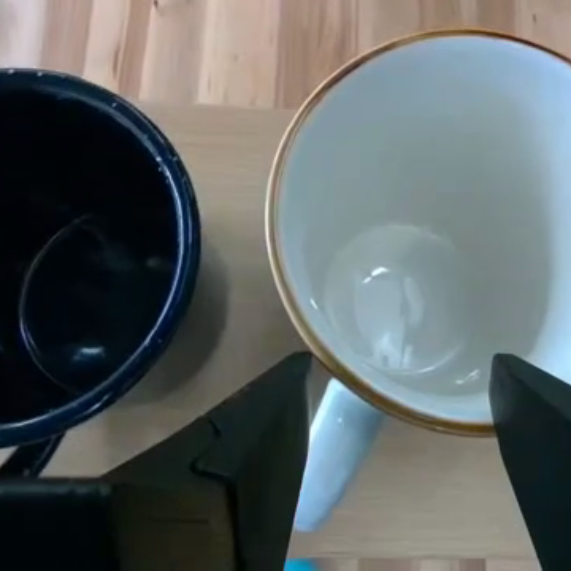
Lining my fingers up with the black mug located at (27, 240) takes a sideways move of 0.145 m left.
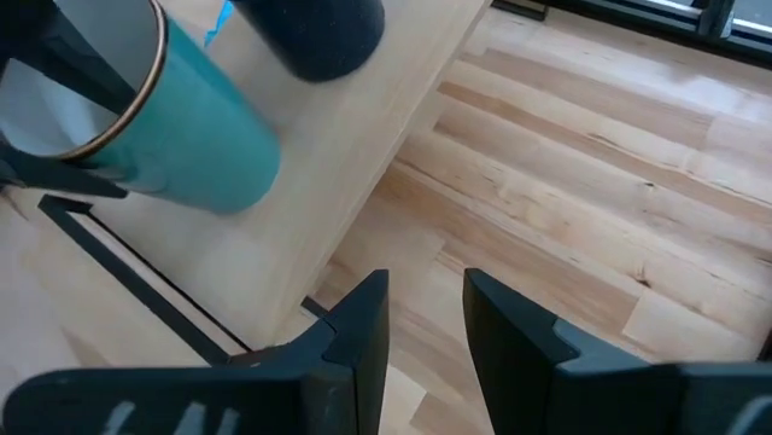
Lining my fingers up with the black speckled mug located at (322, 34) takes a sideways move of 0.055 m left.
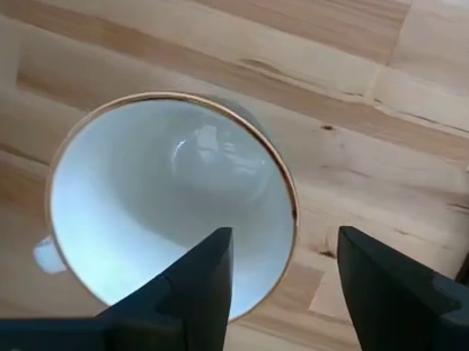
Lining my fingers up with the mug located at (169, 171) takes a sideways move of 0.066 m left.
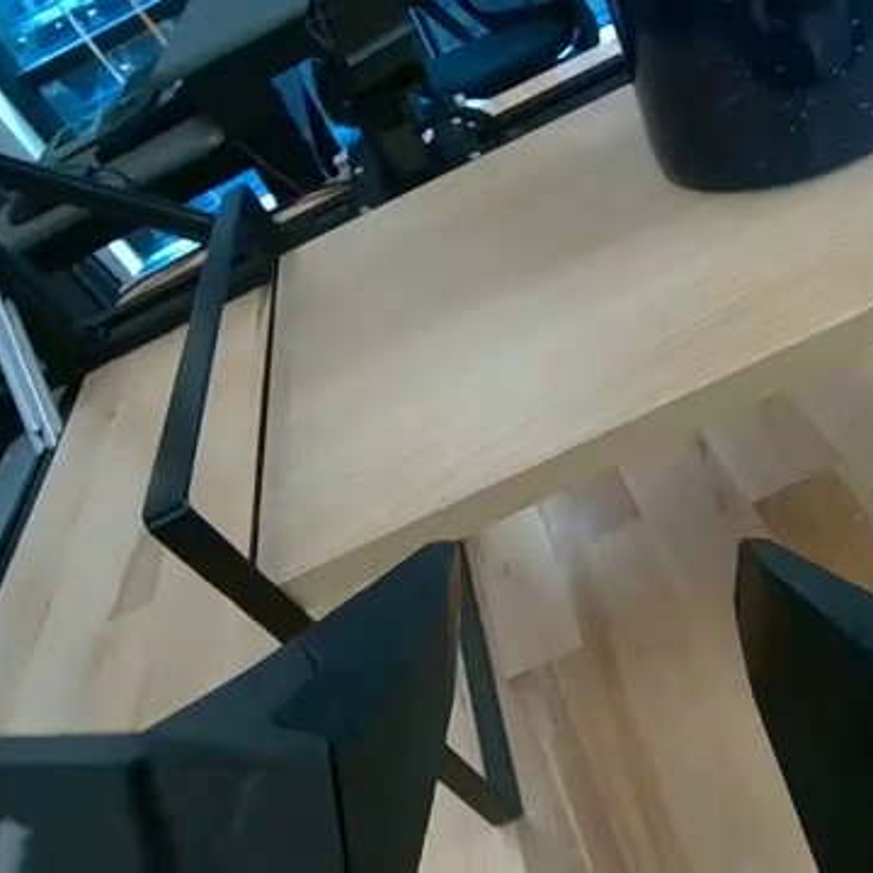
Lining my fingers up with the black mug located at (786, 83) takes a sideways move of 0.057 m right.
